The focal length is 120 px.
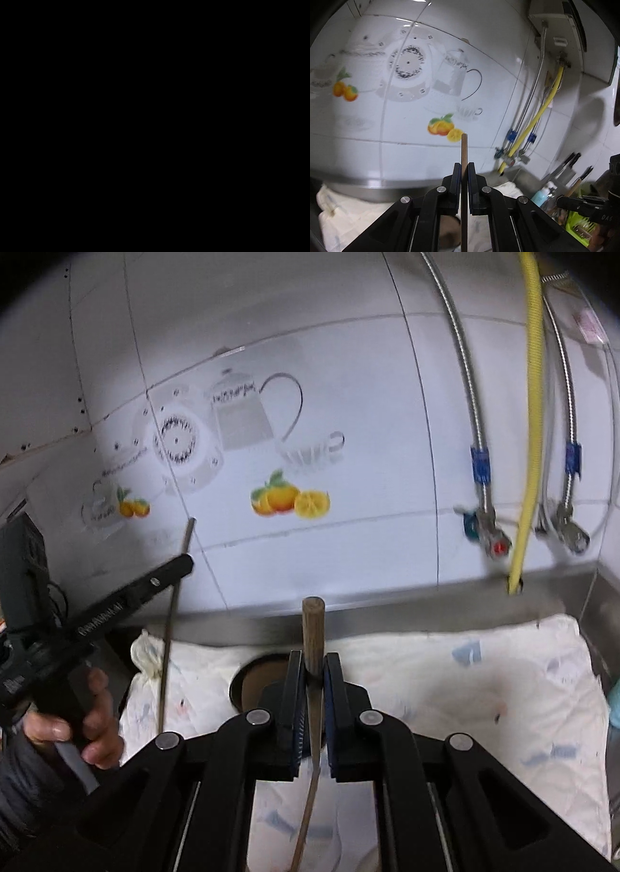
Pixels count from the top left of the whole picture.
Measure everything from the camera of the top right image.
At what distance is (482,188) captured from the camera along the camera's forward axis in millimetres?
82

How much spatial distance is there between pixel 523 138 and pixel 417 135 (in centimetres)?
38.4

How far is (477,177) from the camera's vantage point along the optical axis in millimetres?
99

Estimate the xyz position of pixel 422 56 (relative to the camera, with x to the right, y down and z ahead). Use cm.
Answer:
(-7.8, -14.4, 17.6)

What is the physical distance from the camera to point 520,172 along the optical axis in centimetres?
58.5

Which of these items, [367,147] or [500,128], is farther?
[500,128]

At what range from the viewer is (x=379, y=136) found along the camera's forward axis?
195 mm

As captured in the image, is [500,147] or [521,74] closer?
[521,74]

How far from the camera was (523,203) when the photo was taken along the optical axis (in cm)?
6.3

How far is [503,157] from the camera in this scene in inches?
16.13

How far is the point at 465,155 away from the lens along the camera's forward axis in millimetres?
119

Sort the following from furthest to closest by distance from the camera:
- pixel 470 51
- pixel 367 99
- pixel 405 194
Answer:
pixel 405 194 → pixel 470 51 → pixel 367 99

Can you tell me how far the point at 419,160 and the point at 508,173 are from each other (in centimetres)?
42.1

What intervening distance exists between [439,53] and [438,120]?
0.14 metres

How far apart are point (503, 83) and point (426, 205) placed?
1.100 ft

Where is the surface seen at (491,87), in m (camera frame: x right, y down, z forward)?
(0.068, -0.122, 0.290)

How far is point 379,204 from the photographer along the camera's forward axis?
0.690 feet
